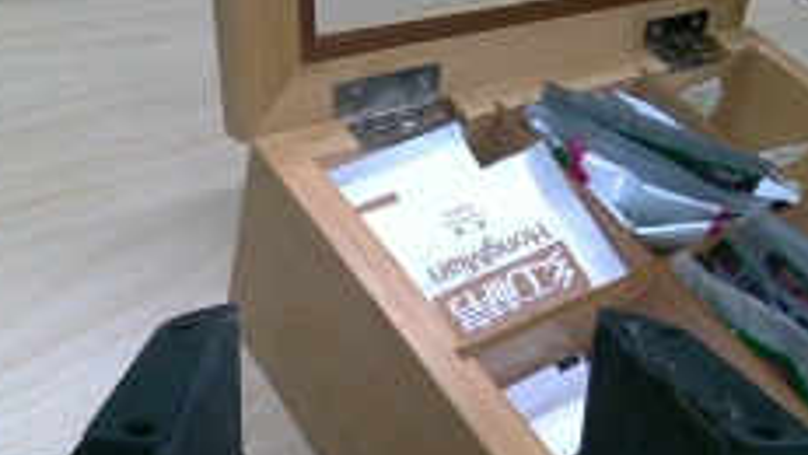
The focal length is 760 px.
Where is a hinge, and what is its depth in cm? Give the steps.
Pixel: (386, 106)
Endpoints: (383, 74), (398, 142)
Span in pixels = sqrt((398 - 383)^2 + (142 - 74)^2) = 70 px
Actual span: about 2.0 cm
Distance from the camera = focal length * actual span / span in pixels = 760 * 2.0 / 70 = 21.7 cm
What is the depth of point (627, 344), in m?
0.095
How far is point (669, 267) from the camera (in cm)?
19.8
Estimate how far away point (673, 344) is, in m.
0.093
